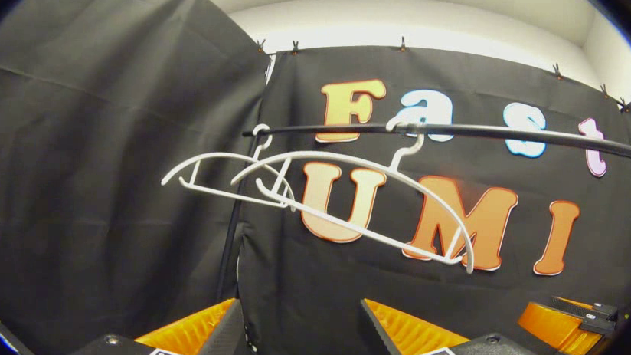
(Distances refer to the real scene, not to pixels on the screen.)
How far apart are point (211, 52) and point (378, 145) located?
29.69 inches

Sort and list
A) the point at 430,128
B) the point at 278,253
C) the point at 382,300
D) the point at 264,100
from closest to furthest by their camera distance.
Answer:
the point at 430,128, the point at 382,300, the point at 278,253, the point at 264,100

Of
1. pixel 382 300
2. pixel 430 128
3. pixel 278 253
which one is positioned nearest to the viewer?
pixel 430 128

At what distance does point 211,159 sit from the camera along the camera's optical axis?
34.93 inches

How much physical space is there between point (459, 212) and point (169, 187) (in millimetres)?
934

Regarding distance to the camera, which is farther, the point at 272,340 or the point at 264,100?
the point at 264,100

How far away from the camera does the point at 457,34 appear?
126.5 cm

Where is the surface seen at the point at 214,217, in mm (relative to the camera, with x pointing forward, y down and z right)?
(927, 184, -410)

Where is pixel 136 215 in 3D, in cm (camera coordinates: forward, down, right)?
(57.7, 12.3, -52.8)

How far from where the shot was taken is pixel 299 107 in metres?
1.017

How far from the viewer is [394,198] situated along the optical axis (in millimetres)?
775

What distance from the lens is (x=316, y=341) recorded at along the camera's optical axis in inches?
29.25

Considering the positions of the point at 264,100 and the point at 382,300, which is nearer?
the point at 382,300

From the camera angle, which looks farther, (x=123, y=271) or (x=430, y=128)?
(x=123, y=271)

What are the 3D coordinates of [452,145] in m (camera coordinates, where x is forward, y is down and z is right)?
(0.738, -0.127, 0.470)

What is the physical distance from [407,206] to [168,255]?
0.830m

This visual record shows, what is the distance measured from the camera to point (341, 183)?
87.0cm

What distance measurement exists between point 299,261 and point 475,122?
87.1 cm

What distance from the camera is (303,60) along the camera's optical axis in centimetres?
108.9

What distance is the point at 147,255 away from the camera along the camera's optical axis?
609mm

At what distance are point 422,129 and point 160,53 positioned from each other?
2.519 ft

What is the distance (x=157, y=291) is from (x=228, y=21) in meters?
1.241

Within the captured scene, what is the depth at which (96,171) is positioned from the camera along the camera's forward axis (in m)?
0.442
